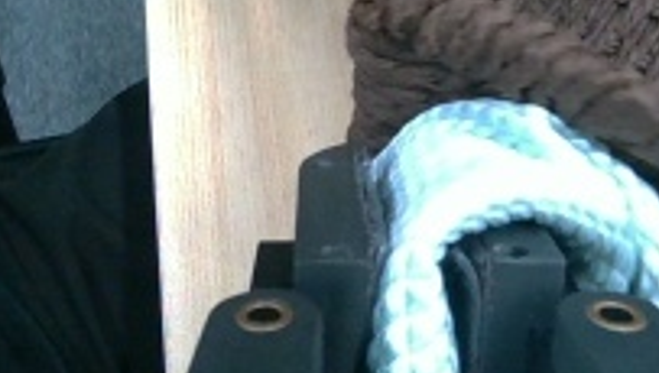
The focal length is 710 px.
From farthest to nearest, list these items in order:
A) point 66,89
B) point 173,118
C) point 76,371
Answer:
point 66,89 → point 76,371 → point 173,118

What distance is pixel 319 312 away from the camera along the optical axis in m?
0.07

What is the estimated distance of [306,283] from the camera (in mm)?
75

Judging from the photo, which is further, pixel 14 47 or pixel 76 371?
pixel 14 47

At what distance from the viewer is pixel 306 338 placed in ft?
0.22

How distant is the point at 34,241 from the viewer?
0.990 ft

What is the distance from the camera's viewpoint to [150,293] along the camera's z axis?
289mm

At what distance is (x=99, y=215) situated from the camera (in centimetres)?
30.2

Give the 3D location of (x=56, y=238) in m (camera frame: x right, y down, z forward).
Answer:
(-0.115, 0.022, 0.300)

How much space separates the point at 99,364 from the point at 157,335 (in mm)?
25

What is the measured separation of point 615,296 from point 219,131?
16.4cm

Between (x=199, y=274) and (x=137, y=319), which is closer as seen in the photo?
(x=199, y=274)

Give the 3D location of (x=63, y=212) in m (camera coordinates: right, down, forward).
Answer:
(-0.115, 0.011, 0.306)

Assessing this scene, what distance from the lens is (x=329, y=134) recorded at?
22.0cm

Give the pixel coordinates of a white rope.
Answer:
[423, 309]

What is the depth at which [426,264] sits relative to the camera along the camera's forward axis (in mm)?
79

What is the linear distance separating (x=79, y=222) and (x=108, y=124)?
4.9 centimetres

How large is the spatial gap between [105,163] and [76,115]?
69.5 cm
